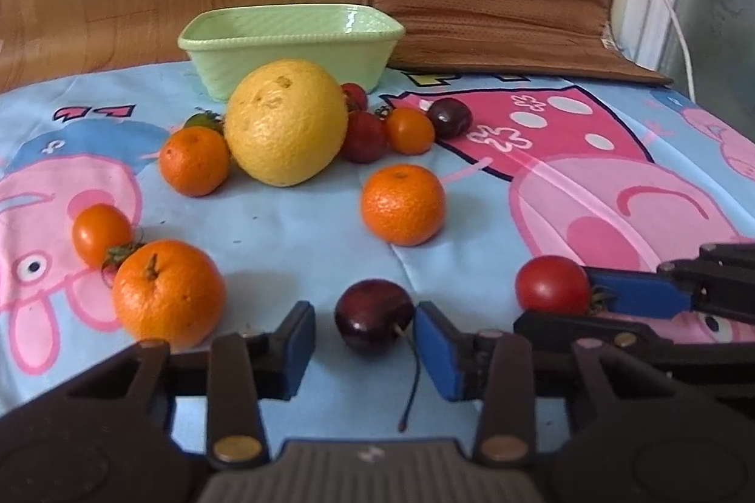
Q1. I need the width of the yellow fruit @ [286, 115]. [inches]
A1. The estimated width of the yellow fruit @ [286, 115] is 2.4 in.

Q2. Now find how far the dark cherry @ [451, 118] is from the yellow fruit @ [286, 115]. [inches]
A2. The segment joining the yellow fruit @ [286, 115] and the dark cherry @ [451, 118] has a length of 4.8 in.

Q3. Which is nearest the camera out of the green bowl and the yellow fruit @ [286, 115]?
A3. From the camera's viewpoint, the closer of the green bowl and the yellow fruit @ [286, 115] is the yellow fruit.

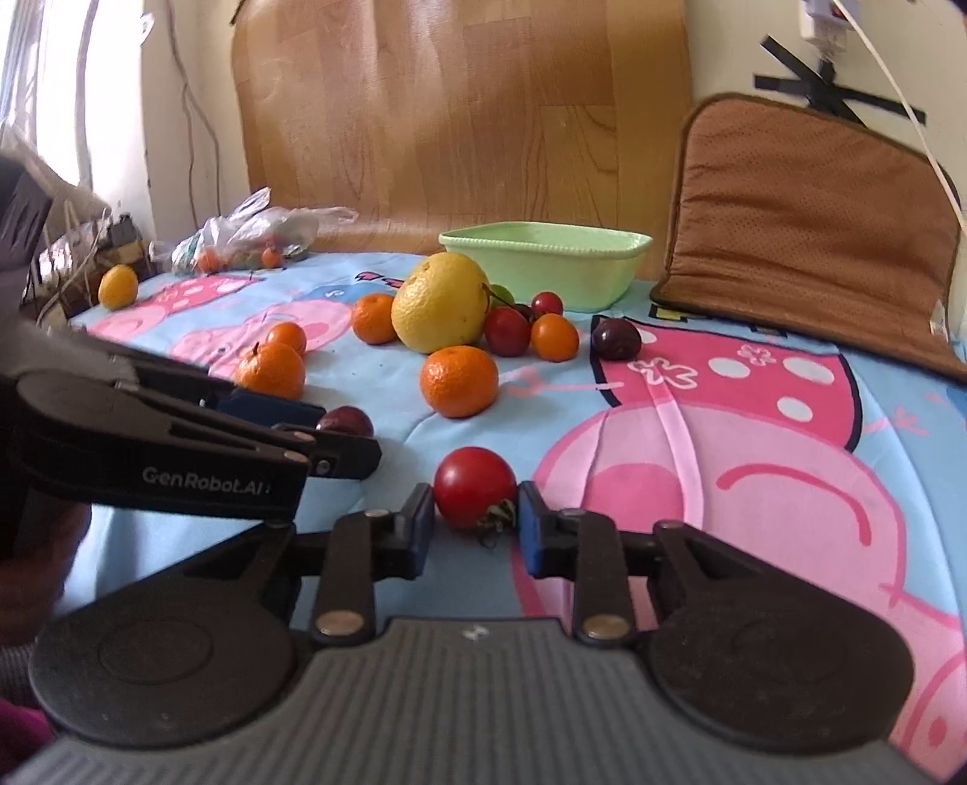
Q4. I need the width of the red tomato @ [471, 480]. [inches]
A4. The estimated width of the red tomato @ [471, 480] is 1.0 in.

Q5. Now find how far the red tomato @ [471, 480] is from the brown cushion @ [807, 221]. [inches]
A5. The segment joining the brown cushion @ [807, 221] and the red tomato @ [471, 480] has a length of 19.0 in.

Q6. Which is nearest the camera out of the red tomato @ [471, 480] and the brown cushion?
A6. From the camera's viewpoint, the closer of the red tomato @ [471, 480] and the brown cushion is the red tomato.

